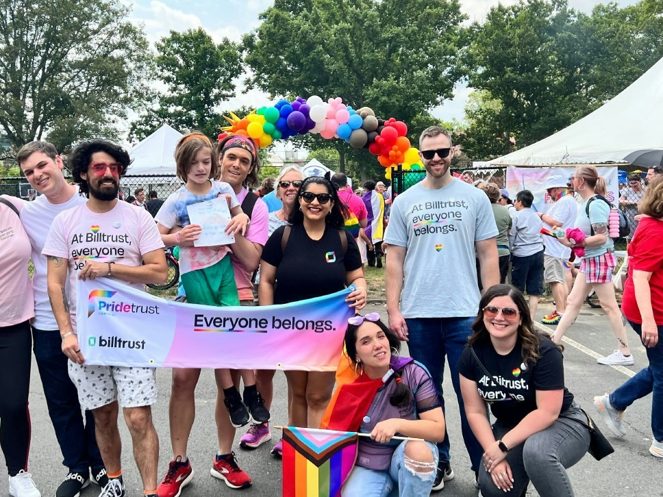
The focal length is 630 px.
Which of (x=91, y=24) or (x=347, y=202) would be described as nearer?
(x=347, y=202)

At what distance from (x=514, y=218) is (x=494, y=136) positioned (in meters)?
31.5

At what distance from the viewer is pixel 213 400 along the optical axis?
538 cm

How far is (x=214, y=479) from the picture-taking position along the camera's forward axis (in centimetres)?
376

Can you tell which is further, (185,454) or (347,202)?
(347,202)

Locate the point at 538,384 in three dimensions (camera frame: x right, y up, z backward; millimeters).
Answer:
(1006, -662, -3157)

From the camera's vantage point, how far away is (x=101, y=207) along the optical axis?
3.22m

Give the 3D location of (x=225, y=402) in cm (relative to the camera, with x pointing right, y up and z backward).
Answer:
(-64, -92, -377)

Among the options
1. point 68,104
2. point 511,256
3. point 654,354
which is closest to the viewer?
point 654,354

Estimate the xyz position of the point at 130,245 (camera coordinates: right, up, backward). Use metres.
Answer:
(-1.06, 0.02, -3.25)

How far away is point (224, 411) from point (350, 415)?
0.94m

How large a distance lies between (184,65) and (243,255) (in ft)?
135

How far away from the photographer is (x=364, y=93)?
3454cm

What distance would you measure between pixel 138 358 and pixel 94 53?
38.7 meters

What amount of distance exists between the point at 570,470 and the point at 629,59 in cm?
3590

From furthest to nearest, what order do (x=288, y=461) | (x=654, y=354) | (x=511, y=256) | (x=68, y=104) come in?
1. (x=68, y=104)
2. (x=511, y=256)
3. (x=654, y=354)
4. (x=288, y=461)

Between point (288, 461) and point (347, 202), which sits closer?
point (288, 461)

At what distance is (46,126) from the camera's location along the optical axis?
36944mm

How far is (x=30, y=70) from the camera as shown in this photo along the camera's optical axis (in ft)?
119

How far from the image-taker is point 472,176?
13.1 metres

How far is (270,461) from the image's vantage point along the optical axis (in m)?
4.09

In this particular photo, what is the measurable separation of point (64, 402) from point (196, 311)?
90 cm

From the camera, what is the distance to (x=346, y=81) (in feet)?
115
